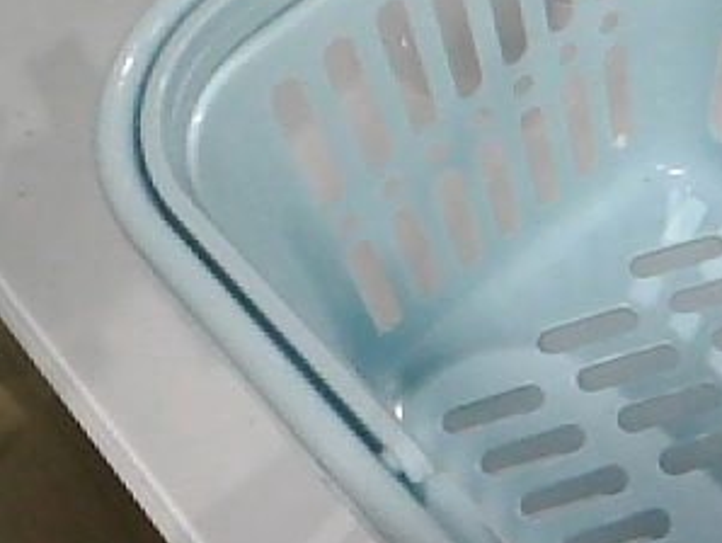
(1) Could you estimate how far the spot at (674, 522) is from the camera? I need it in mm. Tell me briefly.
Solution: The spot at (674, 522) sits 394 millimeters from the camera.
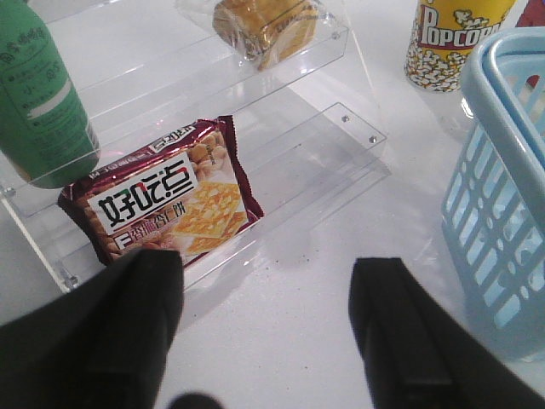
(2) Could you estimate how far the spot at (455, 269) is from the camera? I need it in mm. Tell me briefly.
Solution: The spot at (455, 269) sits 399 millimeters from the camera.
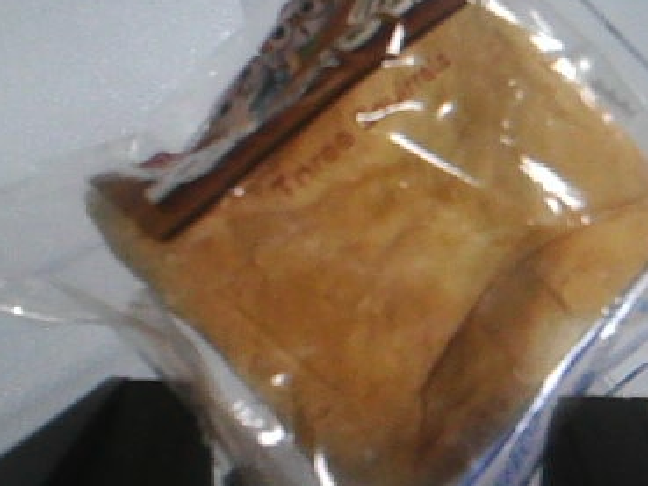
(3) Could you estimate how far the spot at (290, 214) is from the camera? I need it in mm. Tell me briefly.
Solution: The spot at (290, 214) sits 120 millimeters from the camera.
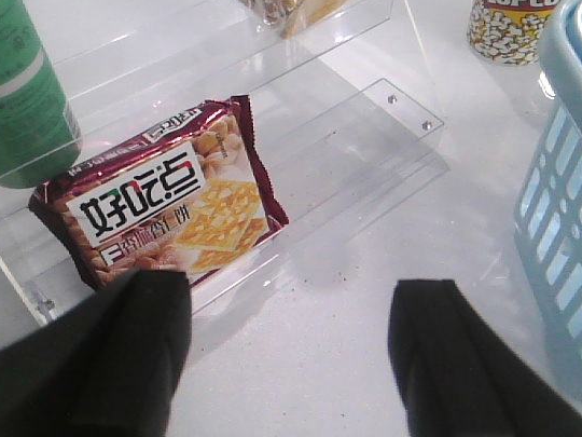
(4) Could you estimate how far the spot at (433, 137) is from the camera? I need it in mm. Tell me briefly.
Solution: The spot at (433, 137) sits 491 millimeters from the camera.
